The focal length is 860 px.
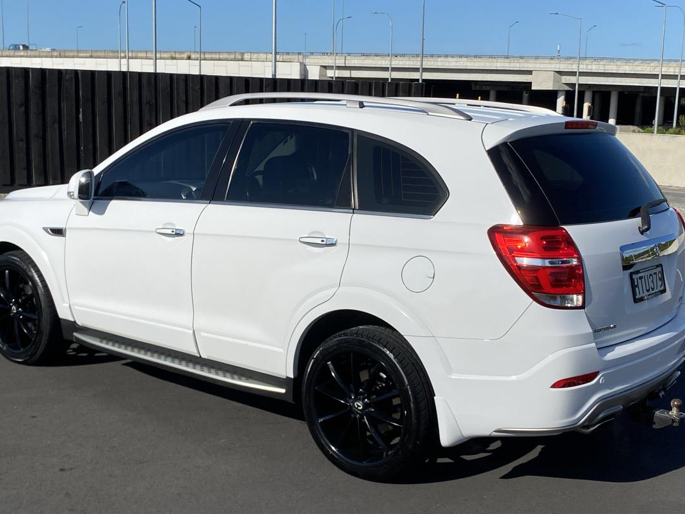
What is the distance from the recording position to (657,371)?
4.10 meters

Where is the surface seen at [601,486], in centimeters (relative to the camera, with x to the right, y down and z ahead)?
(127, 112, 418)

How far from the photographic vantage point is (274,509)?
3.84 metres

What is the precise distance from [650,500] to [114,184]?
3.51 m

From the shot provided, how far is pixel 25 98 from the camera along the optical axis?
14790mm

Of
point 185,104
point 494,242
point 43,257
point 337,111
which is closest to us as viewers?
point 494,242

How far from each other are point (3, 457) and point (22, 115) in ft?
38.3

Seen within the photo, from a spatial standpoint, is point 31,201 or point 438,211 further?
point 31,201

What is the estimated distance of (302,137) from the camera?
178 inches

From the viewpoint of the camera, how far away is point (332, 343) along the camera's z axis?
13.5 feet

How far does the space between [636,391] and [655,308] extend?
45 cm

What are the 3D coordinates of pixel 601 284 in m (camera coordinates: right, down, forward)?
(1.13, 0.12, 3.75)

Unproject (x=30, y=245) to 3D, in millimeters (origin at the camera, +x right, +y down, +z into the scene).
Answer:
(-2036, -75, 5599)

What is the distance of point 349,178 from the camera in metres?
4.21

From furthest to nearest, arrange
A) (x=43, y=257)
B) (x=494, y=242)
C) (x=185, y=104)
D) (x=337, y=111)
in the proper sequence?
(x=185, y=104) → (x=43, y=257) → (x=337, y=111) → (x=494, y=242)

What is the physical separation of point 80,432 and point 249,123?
6.34ft

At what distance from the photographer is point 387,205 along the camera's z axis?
13.3 feet

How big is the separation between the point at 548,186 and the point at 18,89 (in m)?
12.9

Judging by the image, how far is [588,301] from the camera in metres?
3.69

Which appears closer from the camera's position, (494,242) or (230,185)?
(494,242)

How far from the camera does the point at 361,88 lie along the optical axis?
18.2 meters

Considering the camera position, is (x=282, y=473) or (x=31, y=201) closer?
(x=282, y=473)

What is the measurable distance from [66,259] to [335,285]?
84.3 inches
